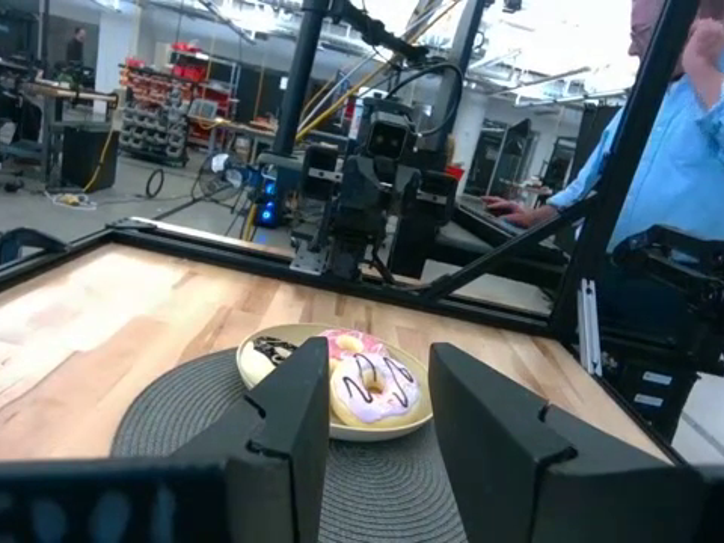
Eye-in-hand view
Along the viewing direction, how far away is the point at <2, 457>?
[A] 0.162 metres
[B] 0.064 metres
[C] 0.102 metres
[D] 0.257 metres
[D] 0.257 metres
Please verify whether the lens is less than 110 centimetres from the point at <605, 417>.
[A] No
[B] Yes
[B] Yes
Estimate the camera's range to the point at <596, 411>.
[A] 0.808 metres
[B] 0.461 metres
[B] 0.461 metres
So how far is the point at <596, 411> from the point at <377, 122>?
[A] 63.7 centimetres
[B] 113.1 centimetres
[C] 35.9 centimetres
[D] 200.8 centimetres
[C] 35.9 centimetres
